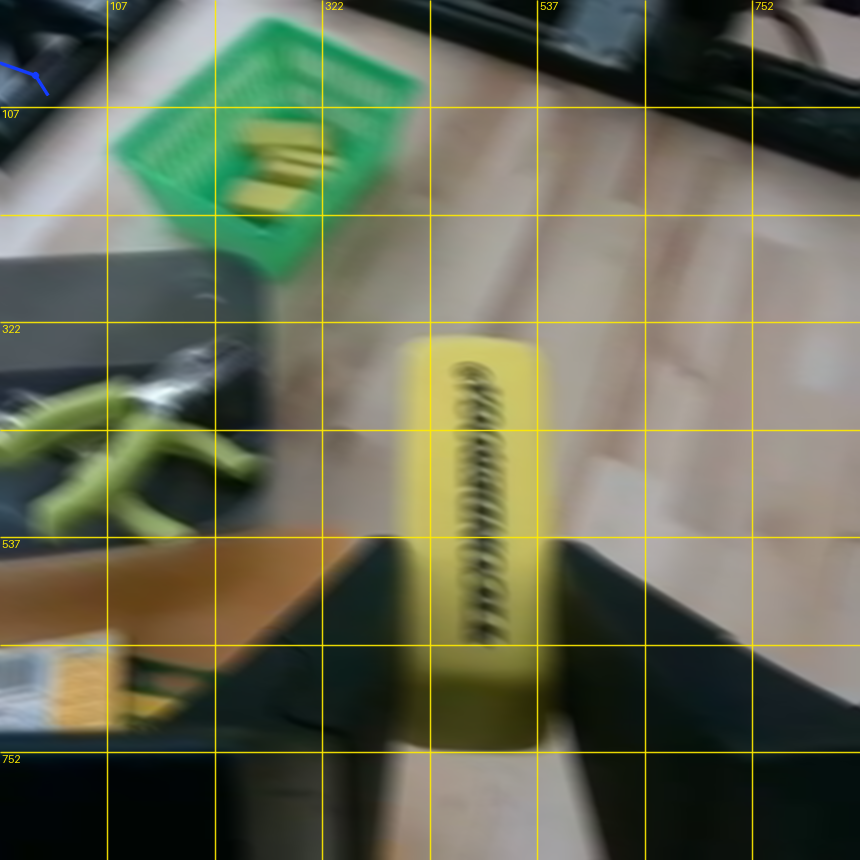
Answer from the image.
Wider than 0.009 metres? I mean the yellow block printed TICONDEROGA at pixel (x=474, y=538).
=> yes
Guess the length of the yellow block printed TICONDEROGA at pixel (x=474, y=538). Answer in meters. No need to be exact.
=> 0.06 metres
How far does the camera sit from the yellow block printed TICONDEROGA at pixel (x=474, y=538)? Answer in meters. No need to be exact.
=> 0.10 metres
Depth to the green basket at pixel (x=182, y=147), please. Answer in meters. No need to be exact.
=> 0.45 metres
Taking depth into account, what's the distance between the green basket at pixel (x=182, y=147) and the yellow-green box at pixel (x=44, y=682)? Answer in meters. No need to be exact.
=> 0.30 metres
